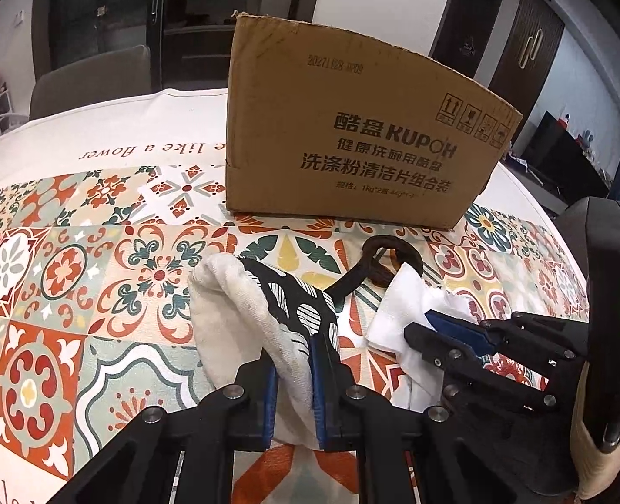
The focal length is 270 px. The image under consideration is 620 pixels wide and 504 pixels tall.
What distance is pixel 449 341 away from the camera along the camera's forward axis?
132mm

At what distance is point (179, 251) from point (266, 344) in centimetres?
12.3

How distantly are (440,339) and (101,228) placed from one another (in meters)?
0.268

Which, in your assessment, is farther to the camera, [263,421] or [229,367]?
[229,367]

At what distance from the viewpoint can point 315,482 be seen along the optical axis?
0.335 feet

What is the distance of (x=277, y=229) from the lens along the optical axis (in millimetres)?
213

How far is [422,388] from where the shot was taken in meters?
0.147

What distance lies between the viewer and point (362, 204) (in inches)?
8.69

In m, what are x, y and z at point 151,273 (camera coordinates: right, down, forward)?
(-0.110, 0.014, 0.163)

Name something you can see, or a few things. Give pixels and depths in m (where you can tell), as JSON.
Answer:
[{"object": "hair tie", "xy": [389, 261]}, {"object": "cardboard box", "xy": [354, 122], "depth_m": 0.160}, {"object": "spotted mitt", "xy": [254, 317], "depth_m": 0.095}]

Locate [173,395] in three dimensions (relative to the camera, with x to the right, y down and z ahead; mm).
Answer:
(-74, 77, 117)

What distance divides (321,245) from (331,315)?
7.4 centimetres

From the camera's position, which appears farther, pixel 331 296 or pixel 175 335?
pixel 331 296

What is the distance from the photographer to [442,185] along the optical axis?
0.211m

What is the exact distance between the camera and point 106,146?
0.262m

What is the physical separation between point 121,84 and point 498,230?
750 millimetres

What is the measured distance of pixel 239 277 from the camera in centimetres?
10.3

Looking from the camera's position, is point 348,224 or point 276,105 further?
point 348,224
